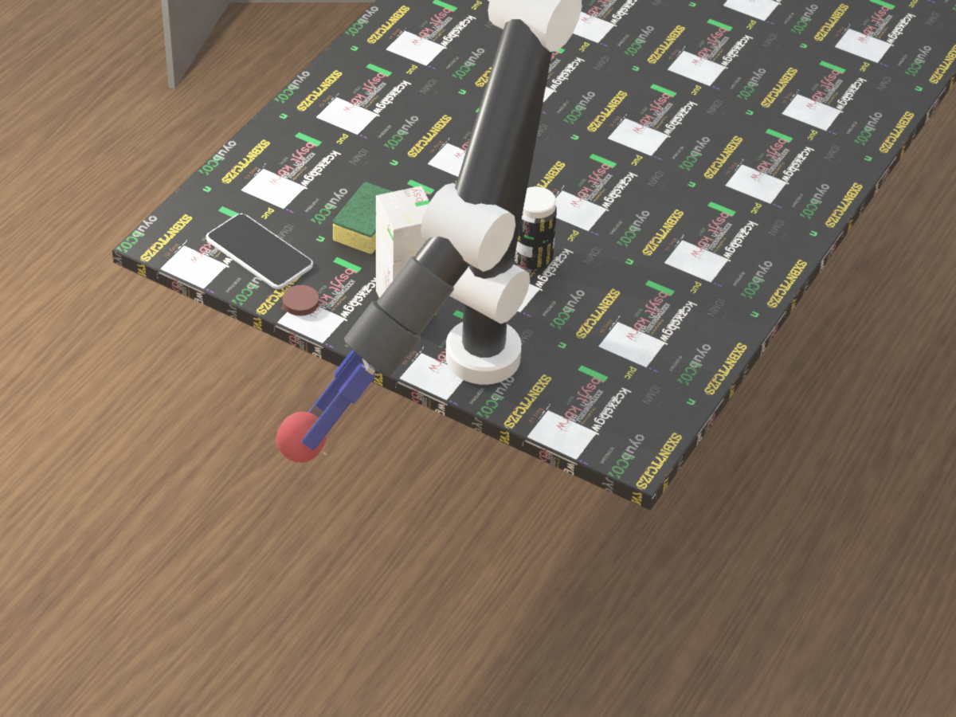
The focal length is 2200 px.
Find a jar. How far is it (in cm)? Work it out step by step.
Position in the image: (537, 229)
Endpoints: (531, 269), (546, 189)
Size in the image = sqrt((546 - 531)^2 + (269 - 189)^2) = 81 px
Actual size: about 12.5 cm
Depth = focal length * actual size / size in the image = 2200 * 12.5 / 81 = 339.5 cm
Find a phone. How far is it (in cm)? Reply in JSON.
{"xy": [260, 251], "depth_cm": 327.5}
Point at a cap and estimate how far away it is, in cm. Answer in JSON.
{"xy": [300, 300], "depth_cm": 320.0}
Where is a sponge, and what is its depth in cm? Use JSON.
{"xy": [358, 219], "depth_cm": 328.4}
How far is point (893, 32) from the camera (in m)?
3.716
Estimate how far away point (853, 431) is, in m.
3.973
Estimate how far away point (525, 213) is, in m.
3.204
